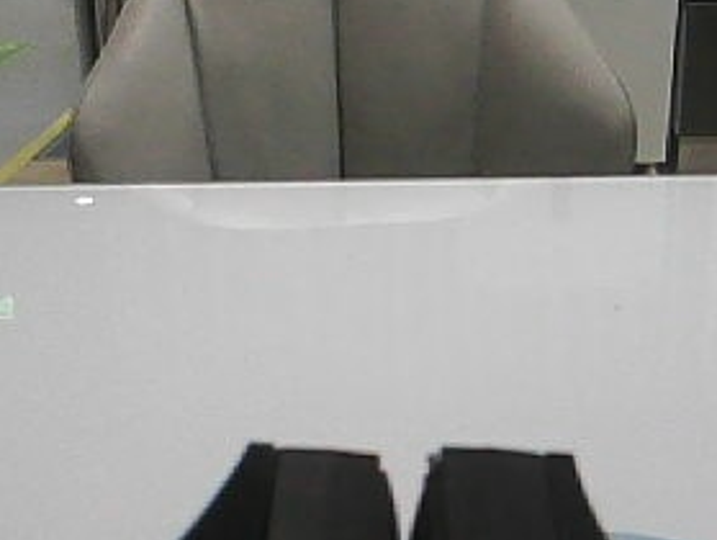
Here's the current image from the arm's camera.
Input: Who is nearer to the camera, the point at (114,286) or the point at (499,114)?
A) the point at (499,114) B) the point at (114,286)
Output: B
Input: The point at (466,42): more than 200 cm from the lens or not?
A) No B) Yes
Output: A
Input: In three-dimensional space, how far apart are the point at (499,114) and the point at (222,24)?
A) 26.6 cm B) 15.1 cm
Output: A
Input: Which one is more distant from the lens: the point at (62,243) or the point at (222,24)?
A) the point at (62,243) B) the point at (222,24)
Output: B
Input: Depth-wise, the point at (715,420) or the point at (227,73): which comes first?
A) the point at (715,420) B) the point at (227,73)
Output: A
